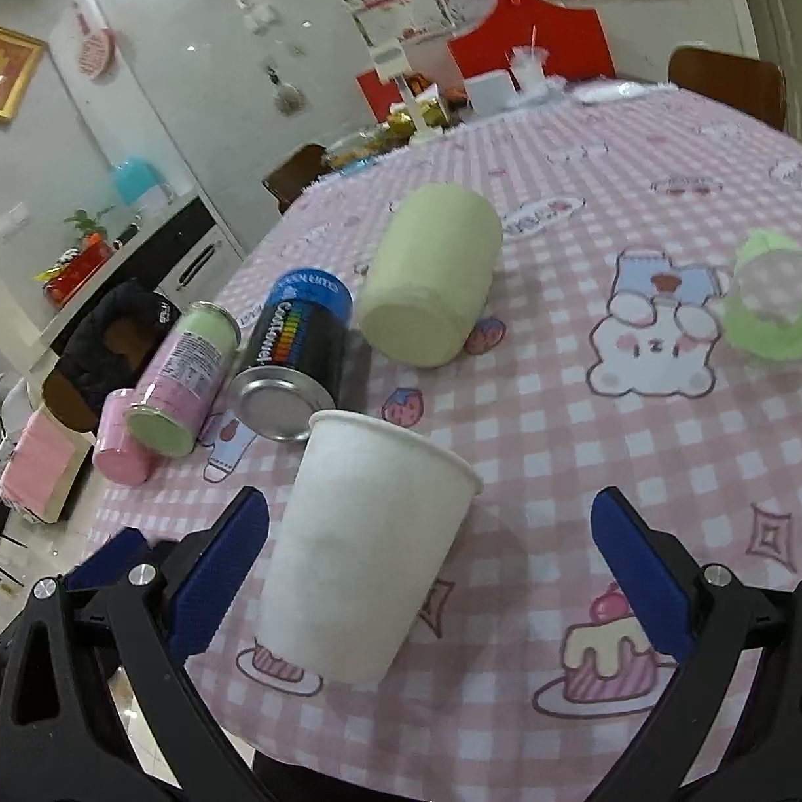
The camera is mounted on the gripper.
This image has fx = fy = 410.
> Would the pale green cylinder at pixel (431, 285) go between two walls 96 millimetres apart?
yes
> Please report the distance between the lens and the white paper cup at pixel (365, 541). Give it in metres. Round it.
0.11 metres
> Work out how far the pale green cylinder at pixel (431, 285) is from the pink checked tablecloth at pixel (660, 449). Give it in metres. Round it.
0.13 metres
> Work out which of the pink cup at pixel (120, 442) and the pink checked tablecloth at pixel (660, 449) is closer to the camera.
the pink checked tablecloth
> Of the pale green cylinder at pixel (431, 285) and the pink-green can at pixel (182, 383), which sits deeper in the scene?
the pink-green can
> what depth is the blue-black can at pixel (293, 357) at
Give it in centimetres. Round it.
21 centimetres
